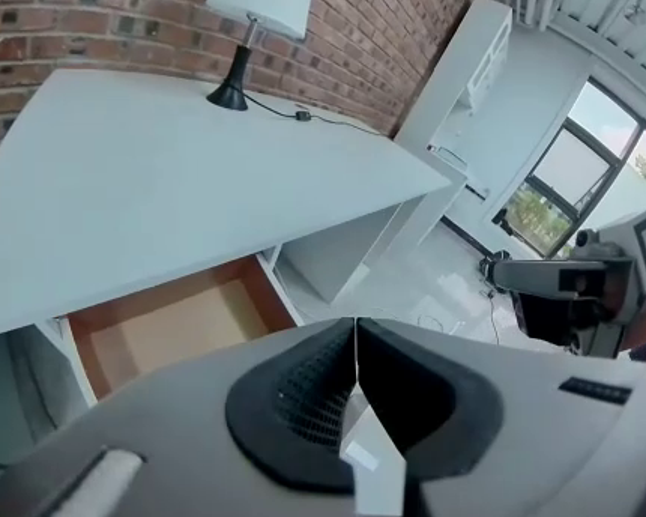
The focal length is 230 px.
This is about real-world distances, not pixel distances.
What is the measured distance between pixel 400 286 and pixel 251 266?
1230 mm

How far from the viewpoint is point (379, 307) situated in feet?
4.127

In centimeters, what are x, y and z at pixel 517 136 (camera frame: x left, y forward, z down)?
(-204.6, 161.5, -119.4)

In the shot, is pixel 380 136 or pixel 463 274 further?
pixel 463 274

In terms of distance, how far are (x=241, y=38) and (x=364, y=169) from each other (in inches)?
21.38

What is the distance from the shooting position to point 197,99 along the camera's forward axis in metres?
0.381

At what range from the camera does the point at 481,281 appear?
6.327ft

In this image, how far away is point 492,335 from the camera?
145.8cm

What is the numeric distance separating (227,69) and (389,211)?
705mm

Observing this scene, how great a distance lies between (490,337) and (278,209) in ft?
6.144

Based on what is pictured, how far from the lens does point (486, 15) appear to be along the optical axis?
0.660m

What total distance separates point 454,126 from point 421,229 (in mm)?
1022

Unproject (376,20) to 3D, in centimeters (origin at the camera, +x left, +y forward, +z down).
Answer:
(-20.3, 60.6, -100.0)

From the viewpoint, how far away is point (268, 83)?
0.624 m

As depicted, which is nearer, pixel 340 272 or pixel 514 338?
pixel 340 272

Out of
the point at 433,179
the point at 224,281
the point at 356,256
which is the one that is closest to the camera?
the point at 224,281

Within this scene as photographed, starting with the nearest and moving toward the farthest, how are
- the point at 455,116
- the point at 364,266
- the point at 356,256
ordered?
the point at 356,256 → the point at 364,266 → the point at 455,116

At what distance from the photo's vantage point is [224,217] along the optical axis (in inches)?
8.37

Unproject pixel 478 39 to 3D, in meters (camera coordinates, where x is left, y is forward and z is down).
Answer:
(-0.959, 0.776, -1.320)

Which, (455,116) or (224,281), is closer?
(224,281)

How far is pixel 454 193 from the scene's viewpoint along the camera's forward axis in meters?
1.323

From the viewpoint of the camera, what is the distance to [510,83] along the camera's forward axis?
1388mm

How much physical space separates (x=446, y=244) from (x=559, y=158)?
1.749 meters
